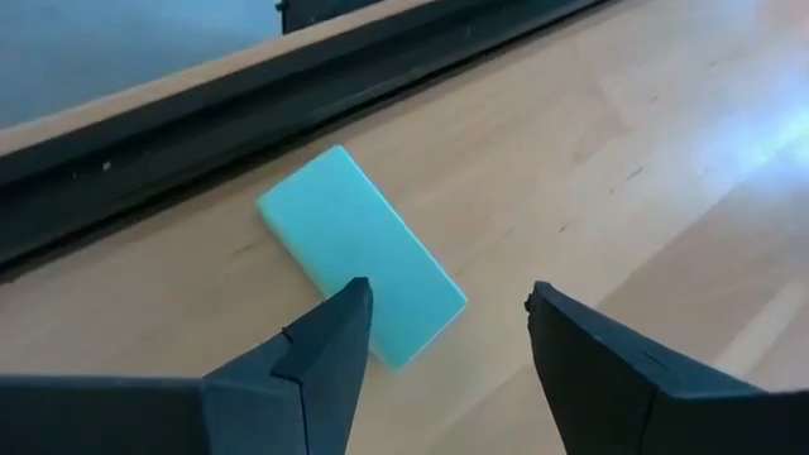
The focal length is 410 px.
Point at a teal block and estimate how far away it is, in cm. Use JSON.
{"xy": [341, 229], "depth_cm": 11.6}
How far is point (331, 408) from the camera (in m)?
0.07
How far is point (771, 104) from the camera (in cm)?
21.1
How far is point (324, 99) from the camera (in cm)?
12.0
